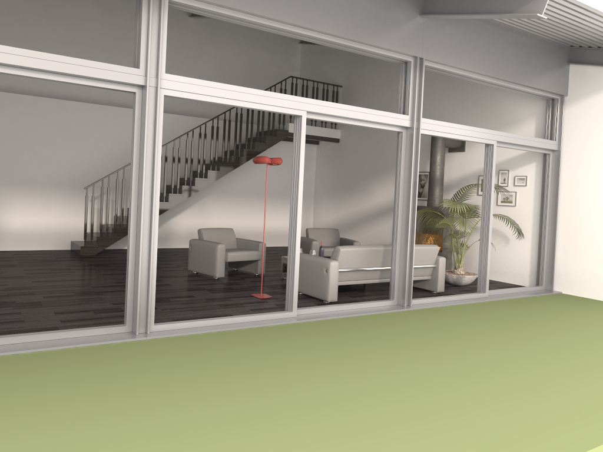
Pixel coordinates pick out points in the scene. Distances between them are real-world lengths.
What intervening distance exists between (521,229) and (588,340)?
3.29 metres

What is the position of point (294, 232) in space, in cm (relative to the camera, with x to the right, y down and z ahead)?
(-7, 29, 557)

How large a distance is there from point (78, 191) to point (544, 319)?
8810 mm

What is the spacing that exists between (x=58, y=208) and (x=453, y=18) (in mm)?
8237

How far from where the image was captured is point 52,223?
34.1 ft

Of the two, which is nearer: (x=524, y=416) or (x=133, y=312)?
(x=524, y=416)

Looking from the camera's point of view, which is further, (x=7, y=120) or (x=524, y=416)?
(x=7, y=120)

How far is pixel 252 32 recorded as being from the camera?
45.1 feet

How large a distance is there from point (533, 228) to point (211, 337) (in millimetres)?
6062

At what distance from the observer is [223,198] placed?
12.4 metres

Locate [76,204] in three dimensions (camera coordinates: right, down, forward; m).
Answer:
(-4.57, -0.03, 10.62)

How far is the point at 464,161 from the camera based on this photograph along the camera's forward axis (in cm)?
976

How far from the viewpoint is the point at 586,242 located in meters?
7.82

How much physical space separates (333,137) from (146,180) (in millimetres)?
8626

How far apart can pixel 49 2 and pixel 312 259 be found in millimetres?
8647

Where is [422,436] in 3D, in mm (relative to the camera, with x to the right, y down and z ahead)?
(680, 1296, 2930)

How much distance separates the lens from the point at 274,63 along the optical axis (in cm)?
1415

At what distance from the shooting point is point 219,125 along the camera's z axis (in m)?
12.3

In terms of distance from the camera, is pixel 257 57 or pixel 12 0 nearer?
pixel 12 0

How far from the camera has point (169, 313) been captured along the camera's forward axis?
5525 millimetres

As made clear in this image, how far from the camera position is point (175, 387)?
137 inches

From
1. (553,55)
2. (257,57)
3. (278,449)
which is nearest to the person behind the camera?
(278,449)

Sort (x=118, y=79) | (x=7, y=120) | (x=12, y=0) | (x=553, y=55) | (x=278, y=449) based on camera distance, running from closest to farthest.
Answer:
1. (x=278, y=449)
2. (x=118, y=79)
3. (x=553, y=55)
4. (x=7, y=120)
5. (x=12, y=0)
